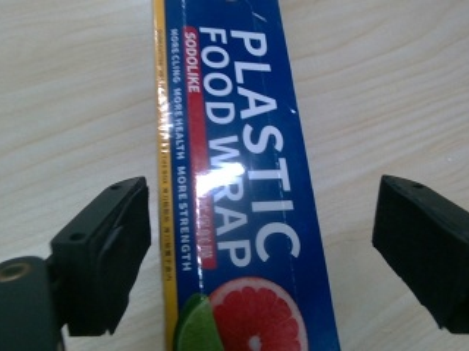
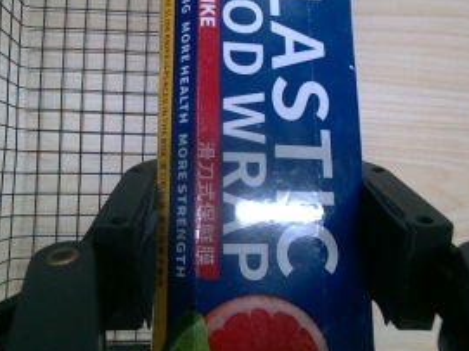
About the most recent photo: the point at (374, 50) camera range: 0.260 m
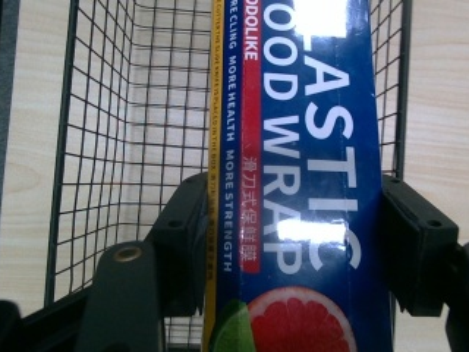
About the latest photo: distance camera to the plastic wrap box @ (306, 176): 0.077 m
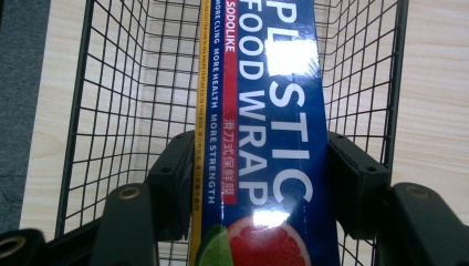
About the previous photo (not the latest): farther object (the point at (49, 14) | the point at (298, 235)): the point at (49, 14)
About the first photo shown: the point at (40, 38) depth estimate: 0.166 m
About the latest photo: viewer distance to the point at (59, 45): 0.180 m
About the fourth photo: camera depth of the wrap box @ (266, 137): 0.078 m
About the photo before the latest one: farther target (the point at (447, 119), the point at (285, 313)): the point at (447, 119)
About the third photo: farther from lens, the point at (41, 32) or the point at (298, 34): the point at (41, 32)
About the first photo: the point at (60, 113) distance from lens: 0.155 m
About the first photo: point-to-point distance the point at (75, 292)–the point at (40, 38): 0.155 m
